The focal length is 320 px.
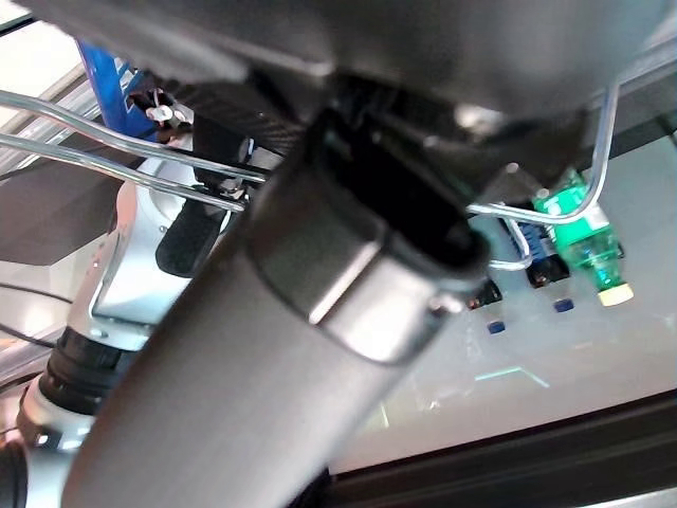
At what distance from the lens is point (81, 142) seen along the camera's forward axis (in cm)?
67.1

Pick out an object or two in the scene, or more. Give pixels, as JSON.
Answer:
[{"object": "wire handles", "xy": [94, 132]}]

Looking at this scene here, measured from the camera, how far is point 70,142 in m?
0.675
